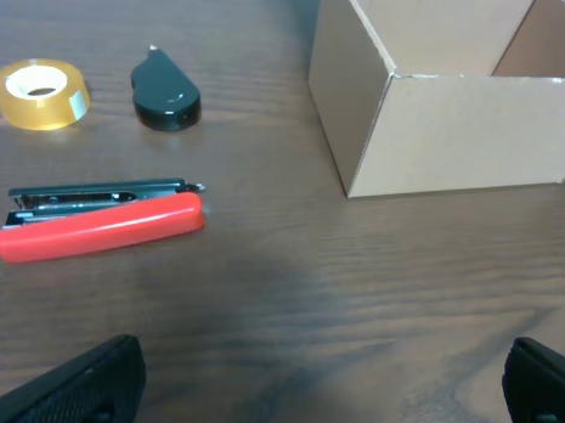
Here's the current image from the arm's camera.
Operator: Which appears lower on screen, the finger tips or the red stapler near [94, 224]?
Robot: The finger tips.
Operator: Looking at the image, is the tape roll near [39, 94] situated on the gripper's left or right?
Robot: Left.
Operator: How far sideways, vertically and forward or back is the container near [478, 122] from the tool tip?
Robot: Right: 94 millimetres, up: 21 millimetres, forward: 167 millimetres.
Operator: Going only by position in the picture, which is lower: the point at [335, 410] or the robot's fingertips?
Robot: The point at [335, 410].
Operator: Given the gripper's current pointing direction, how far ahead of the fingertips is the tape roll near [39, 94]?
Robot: Roughly 208 millimetres.
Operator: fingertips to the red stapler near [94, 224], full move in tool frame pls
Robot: Left: 120 millimetres, down: 22 millimetres, forward: 115 millimetres.
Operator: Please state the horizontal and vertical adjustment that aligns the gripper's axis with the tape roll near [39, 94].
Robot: Left: 194 millimetres, up: 31 millimetres.
